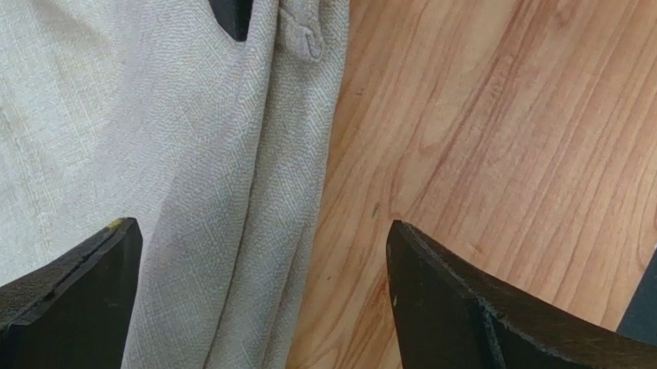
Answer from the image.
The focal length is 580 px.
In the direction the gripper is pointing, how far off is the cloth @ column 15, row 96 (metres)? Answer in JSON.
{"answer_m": 0.098}
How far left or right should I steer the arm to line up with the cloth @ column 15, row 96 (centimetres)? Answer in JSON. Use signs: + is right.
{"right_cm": -10.8}
